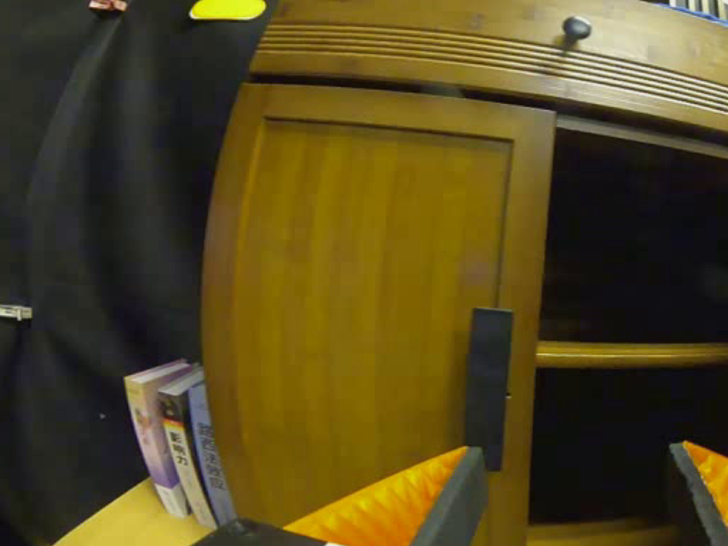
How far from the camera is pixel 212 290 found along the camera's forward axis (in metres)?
0.374

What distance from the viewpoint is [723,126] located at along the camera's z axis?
0.297m

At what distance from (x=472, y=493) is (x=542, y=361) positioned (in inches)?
10.59

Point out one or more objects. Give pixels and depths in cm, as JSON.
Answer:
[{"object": "small dark knob", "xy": [576, 27], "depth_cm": 30.7}]

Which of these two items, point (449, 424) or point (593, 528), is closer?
point (449, 424)

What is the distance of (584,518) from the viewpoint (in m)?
0.497

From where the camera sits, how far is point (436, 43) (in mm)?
348

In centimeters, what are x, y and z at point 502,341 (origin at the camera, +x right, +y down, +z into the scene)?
(9.7, 5.7, 31.5)

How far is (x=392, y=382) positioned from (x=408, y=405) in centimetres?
2.5

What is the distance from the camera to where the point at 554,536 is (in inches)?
18.58

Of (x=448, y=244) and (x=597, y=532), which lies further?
(x=597, y=532)

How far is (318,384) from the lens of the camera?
37.3 centimetres

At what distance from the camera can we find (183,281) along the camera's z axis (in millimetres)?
824

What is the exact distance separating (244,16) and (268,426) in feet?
2.814

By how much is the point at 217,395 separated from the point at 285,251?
15.7 cm

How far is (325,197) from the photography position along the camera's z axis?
1.198ft

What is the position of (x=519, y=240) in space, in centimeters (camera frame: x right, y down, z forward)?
(12.1, -2.9, 33.9)

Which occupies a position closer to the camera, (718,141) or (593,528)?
(718,141)
